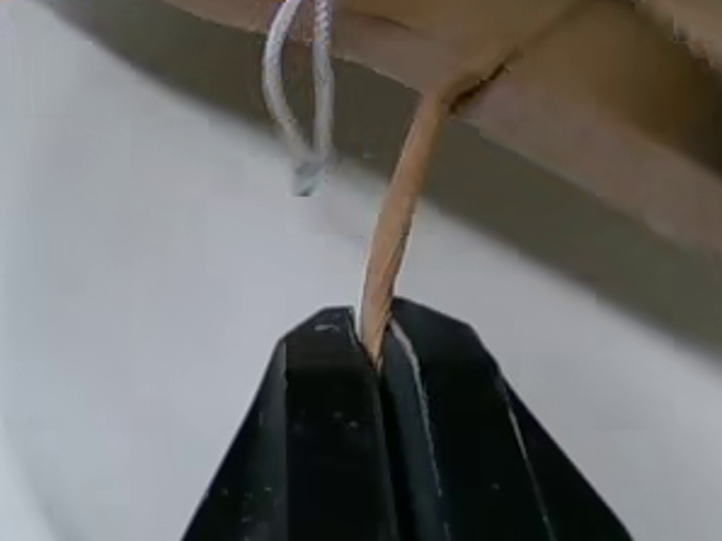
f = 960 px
### Checking: how far is the surface at (209, 534) from my camera right now, in cm? Digits only.
6.6

### camera to the surface at (493, 539) distance pls
(in cm) Digits only.
6.5

### Estimate the distance from the camera to the surface at (291, 517). (in cm) Digits only.
6.5

### What distance is the surface at (648, 396) from the camera at, in cm? Digits only.
14.1

### which of the surface at (522, 132) and the surface at (529, 539) does the camera see from farther away
surface at (522, 132)

### Find the distance between the surface at (291, 517) and the surface at (427, 452). (in cm) Digits only.
1.2

### What is the Euclidean distance between the surface at (529, 539) and the surface at (648, 396), in cm? Digits only.
8.1

### Quick sanity check: the surface at (427, 452) more than 5 cm out from the camera?
yes

